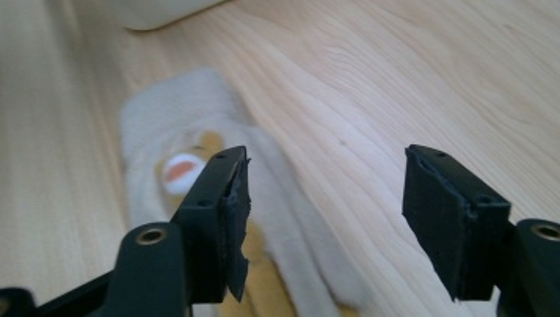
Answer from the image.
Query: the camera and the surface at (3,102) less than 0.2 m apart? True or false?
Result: False.
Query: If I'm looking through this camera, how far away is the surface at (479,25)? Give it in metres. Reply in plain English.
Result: The distance between the lens and the surface at (479,25) is 0.278 m.
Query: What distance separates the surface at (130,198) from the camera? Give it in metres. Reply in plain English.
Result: The camera is separated from the surface at (130,198) by 0.194 m.
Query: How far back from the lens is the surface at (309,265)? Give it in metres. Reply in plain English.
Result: The camera is separated from the surface at (309,265) by 0.179 m.
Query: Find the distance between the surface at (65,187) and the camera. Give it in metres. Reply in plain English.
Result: In camera coordinates, the surface at (65,187) has a depth of 0.239 m.
